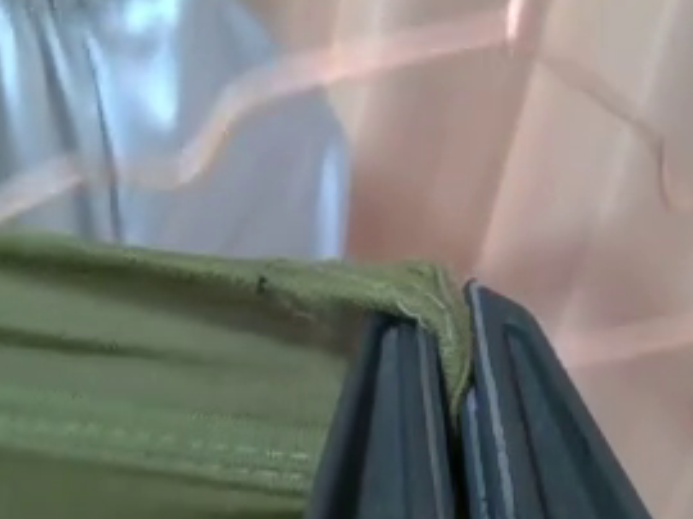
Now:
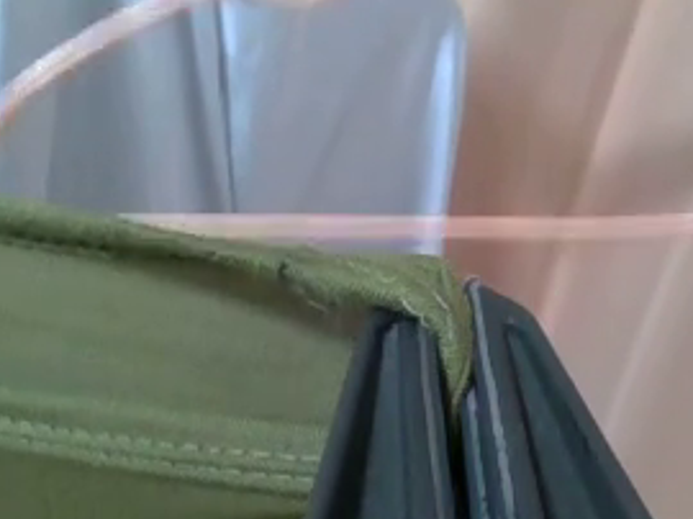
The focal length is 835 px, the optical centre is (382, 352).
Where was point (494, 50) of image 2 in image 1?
[380, 168]
